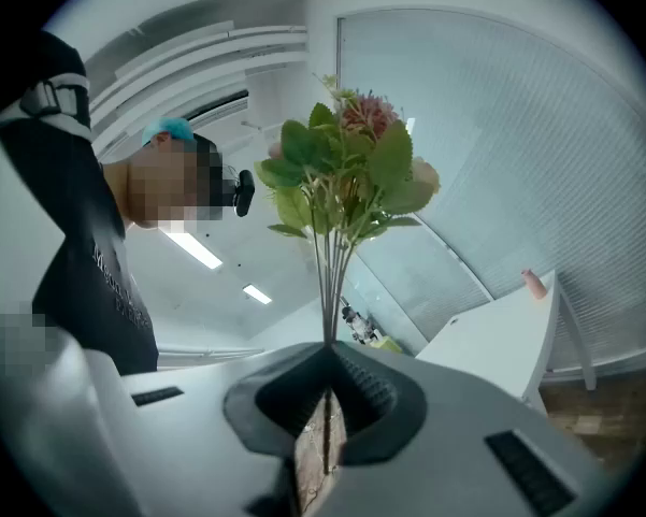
What's the depth to the spot at x=378, y=290 in m?

Close to 2.00 metres.

What's the depth to the spot at x=410, y=266 in m?

Close to 1.23 metres.

What's the depth to the spot at x=406, y=270 in m?

Close to 1.29 metres.

What's the depth to the spot at x=271, y=344 in m?

Close to 4.04 metres.

What's the depth to the spot at x=349, y=319 in m?

Close to 2.83 metres.

